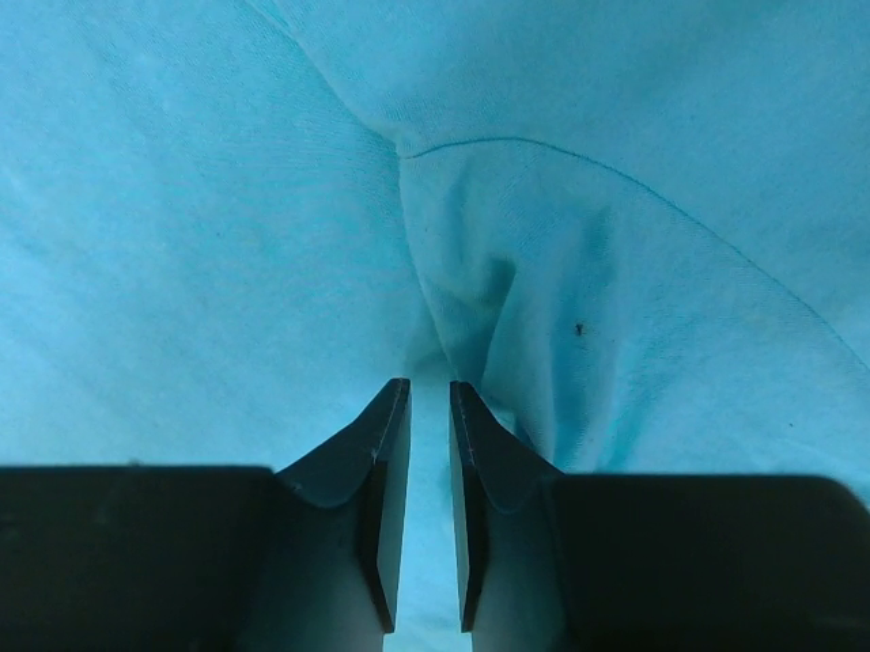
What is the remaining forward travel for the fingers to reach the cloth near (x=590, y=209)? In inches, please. 0.7 inches or so.
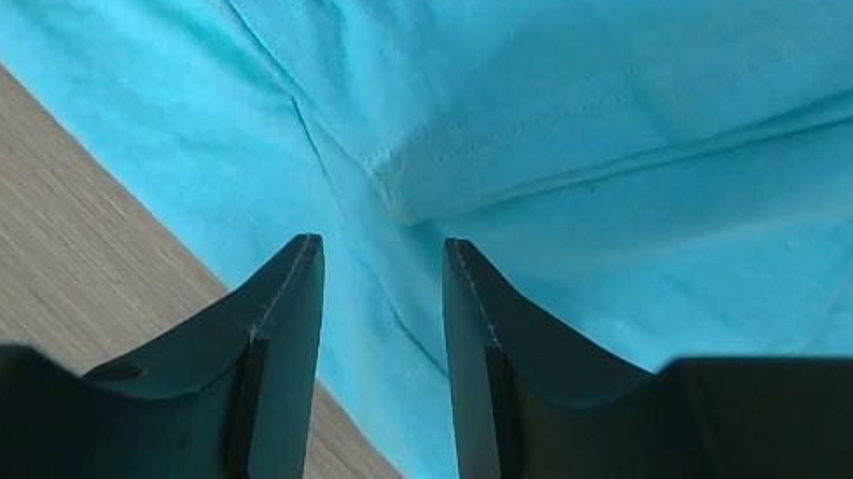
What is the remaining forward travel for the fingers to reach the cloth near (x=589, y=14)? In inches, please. 2.0 inches or so.
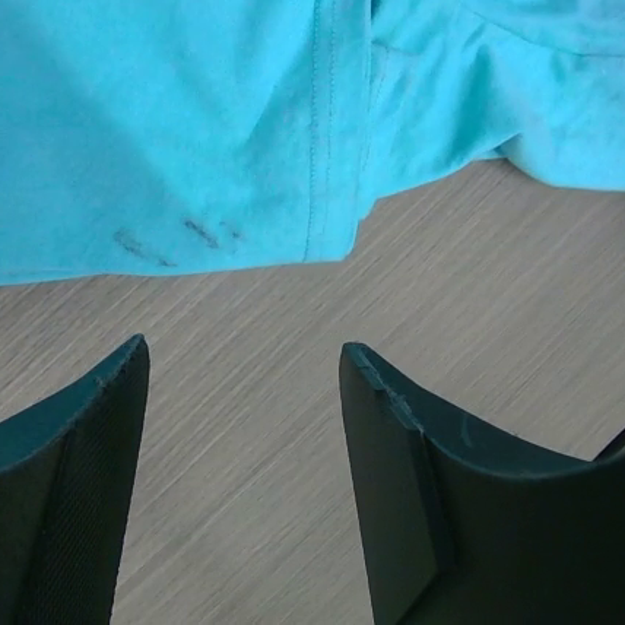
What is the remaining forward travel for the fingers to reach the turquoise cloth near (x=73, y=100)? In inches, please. 3.1 inches or so.
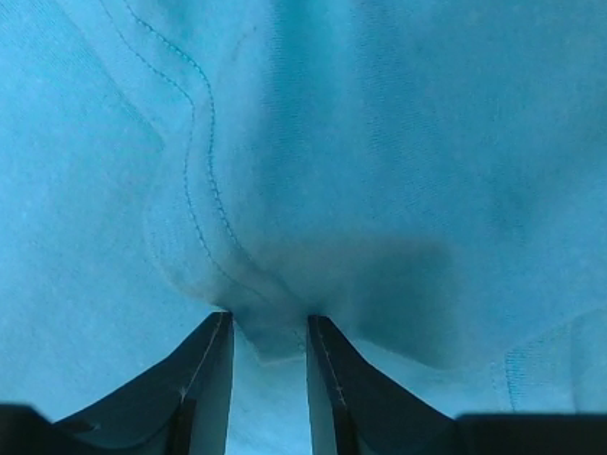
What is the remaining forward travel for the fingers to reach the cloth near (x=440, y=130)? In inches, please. 0.9 inches or so.
